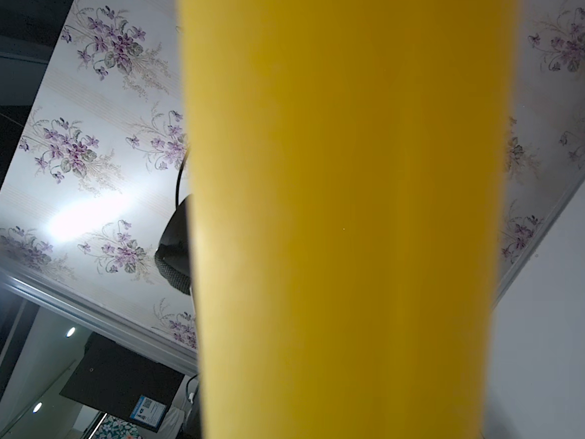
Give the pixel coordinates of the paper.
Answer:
(343, 213)

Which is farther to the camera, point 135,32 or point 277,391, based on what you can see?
point 135,32

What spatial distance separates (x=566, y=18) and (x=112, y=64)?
85.4cm

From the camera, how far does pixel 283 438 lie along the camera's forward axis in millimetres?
77

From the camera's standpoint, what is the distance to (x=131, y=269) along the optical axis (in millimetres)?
754

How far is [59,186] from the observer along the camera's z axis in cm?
71.1

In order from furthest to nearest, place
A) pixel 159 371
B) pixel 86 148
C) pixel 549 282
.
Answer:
pixel 159 371 > pixel 86 148 > pixel 549 282

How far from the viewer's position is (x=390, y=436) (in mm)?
73

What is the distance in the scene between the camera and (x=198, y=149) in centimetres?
7.0

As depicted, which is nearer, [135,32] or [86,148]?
[135,32]

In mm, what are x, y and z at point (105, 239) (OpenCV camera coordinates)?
(-376, 36, 739)

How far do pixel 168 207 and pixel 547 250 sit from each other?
0.729 m

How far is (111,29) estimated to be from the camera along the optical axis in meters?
0.624

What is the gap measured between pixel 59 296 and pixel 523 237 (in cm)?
97.7

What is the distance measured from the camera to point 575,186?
2.069ft

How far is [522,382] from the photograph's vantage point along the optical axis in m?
0.513

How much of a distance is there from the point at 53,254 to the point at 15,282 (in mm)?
79

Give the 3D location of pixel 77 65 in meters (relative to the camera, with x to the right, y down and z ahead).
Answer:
(-0.386, -0.263, 0.644)
